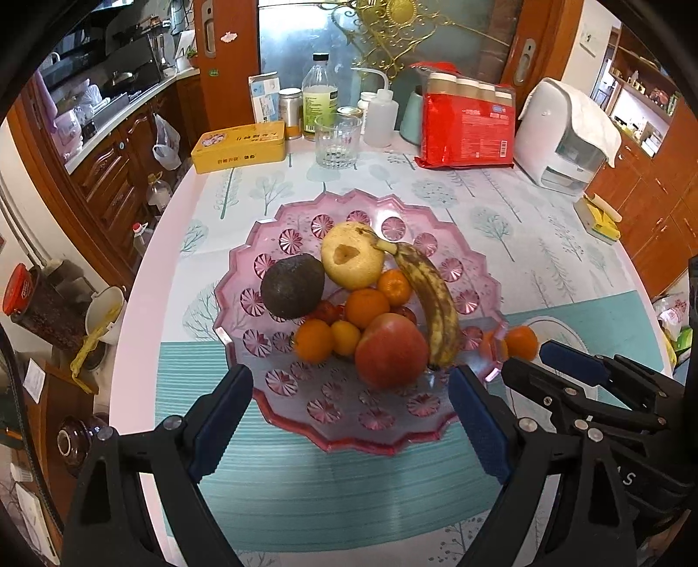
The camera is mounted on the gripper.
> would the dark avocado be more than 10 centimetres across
nope
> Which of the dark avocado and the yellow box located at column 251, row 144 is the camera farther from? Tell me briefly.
The farther one is the yellow box.
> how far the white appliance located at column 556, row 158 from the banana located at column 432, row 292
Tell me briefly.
55.0 centimetres or so.
